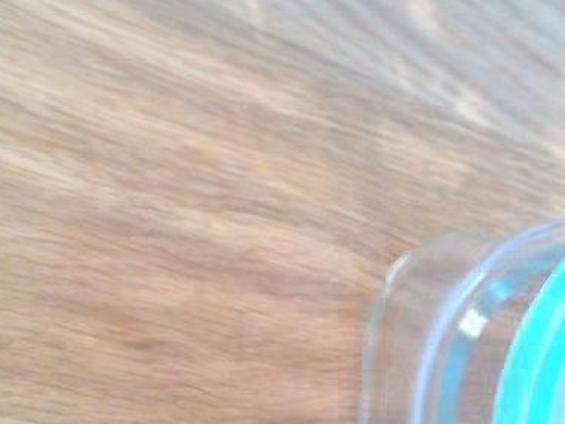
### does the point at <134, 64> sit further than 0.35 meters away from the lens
no

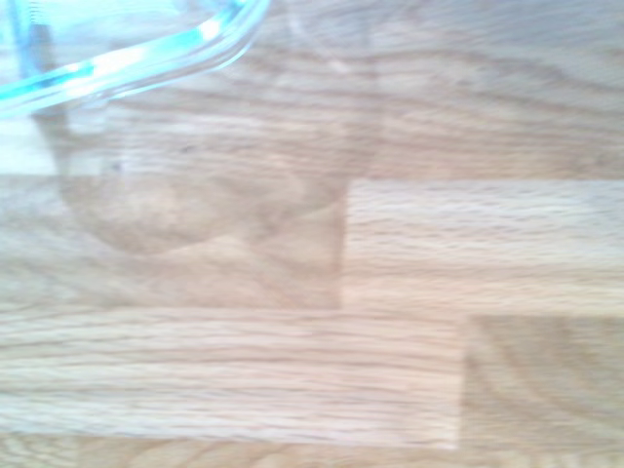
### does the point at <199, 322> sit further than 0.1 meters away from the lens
yes

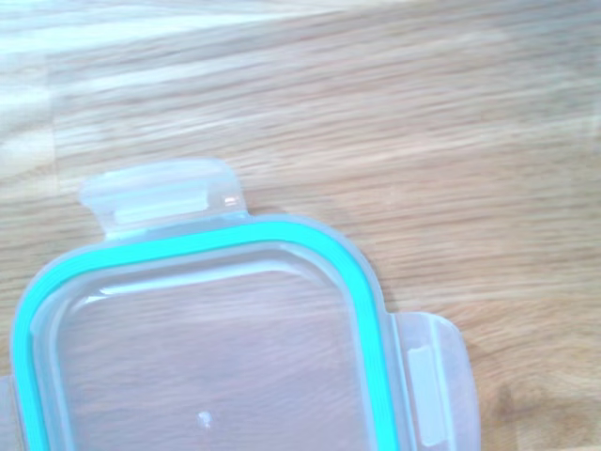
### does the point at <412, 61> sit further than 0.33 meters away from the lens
no

